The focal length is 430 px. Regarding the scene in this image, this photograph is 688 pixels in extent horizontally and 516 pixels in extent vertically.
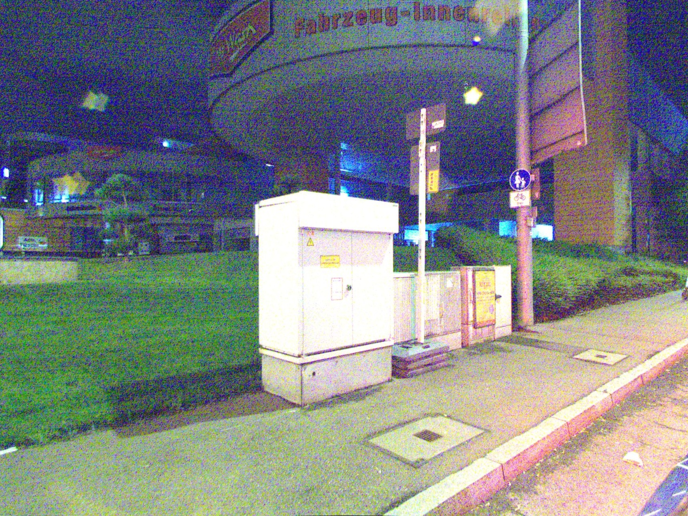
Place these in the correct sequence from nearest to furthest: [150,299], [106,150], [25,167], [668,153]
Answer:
[150,299] < [668,153] < [106,150] < [25,167]

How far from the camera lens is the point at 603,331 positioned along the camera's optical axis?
757 centimetres

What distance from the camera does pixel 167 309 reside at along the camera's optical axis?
248 inches

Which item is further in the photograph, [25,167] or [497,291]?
[25,167]

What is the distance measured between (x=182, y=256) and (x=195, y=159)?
4049cm

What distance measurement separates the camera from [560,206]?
2581 cm

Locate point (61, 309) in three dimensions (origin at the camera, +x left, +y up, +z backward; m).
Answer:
(3.63, -0.64, -5.54)

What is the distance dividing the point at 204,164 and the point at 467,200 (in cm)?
3040

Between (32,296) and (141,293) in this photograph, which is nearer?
(32,296)

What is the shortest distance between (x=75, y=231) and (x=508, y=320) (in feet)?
208

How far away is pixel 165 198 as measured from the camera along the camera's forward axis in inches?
1908

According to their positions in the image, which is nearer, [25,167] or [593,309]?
[593,309]

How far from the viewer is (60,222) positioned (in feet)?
184

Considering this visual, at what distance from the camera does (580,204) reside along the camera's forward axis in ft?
82.0

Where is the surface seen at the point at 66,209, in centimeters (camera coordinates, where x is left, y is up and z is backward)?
(3115, 526, -4814)

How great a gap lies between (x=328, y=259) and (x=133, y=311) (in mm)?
3387

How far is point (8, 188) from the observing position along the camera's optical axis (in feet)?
173

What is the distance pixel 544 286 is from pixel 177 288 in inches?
291

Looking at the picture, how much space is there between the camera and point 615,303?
11.9m

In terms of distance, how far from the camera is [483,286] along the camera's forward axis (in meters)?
6.76

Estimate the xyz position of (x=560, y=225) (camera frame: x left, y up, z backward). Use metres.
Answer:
(-13.18, 1.88, -25.83)

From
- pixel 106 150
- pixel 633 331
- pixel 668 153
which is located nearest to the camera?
pixel 633 331

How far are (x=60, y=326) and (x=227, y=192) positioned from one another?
4840 cm
